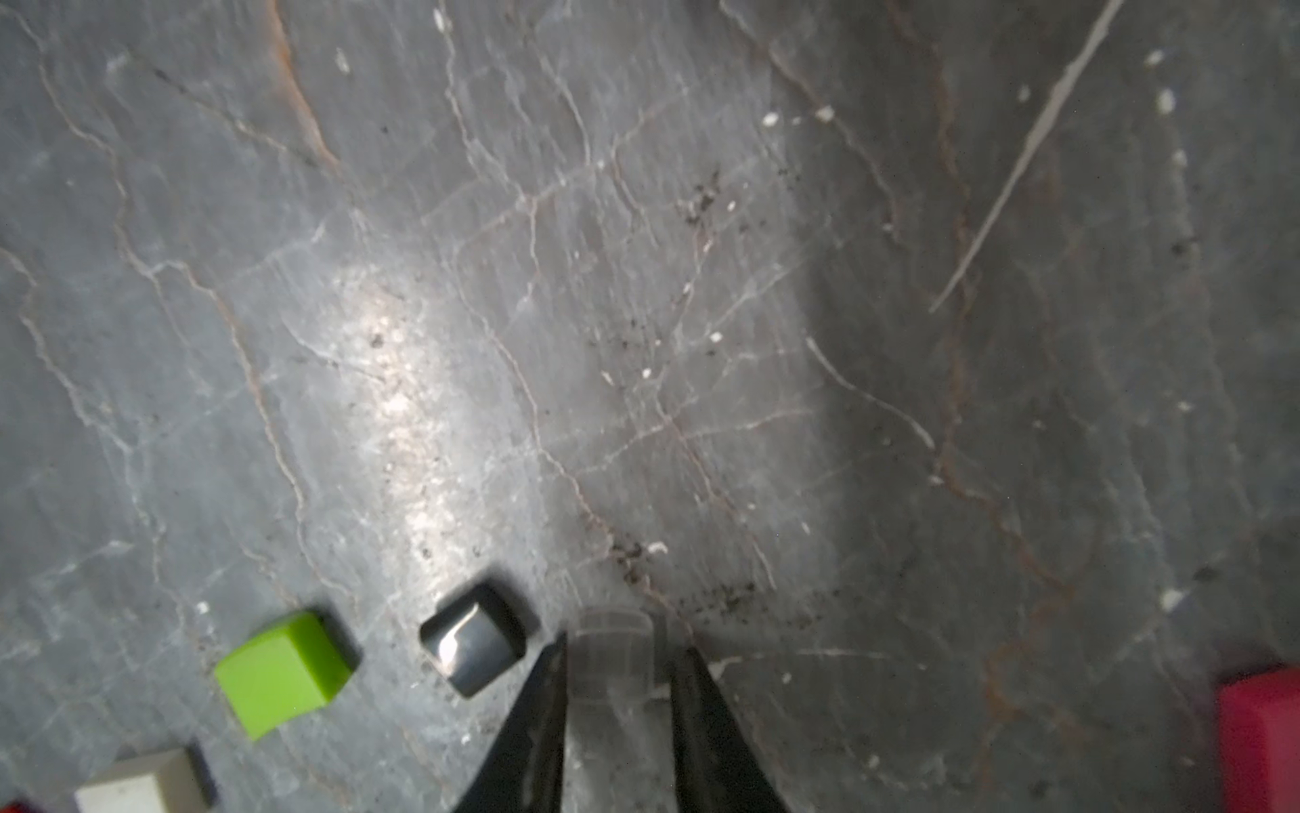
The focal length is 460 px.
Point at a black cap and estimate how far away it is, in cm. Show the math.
Location: (475, 643)
Endpoints: (448, 605), (500, 673)
Size in the image = √((500 − 448)² + (673 − 605)²) = 86 px
True size ≈ 1.7 cm
Distance from the camera = focal length × true size ÷ size in the image = 460 × 1.7 ÷ 86 = 9.1 cm
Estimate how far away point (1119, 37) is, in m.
0.079
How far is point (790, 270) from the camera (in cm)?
8.5
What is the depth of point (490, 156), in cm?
8.3
